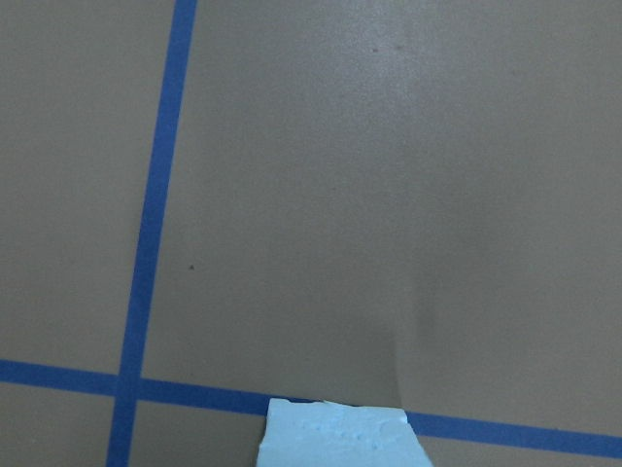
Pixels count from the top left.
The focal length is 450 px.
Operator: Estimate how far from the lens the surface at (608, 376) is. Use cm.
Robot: 20.5 cm.
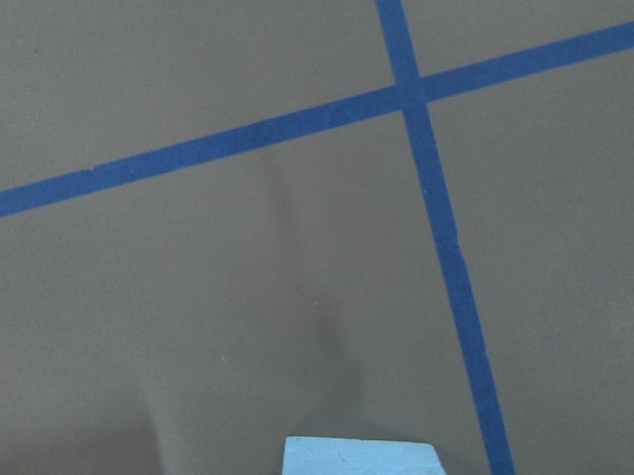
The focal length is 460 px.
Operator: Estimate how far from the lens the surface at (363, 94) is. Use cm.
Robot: 18.6 cm.
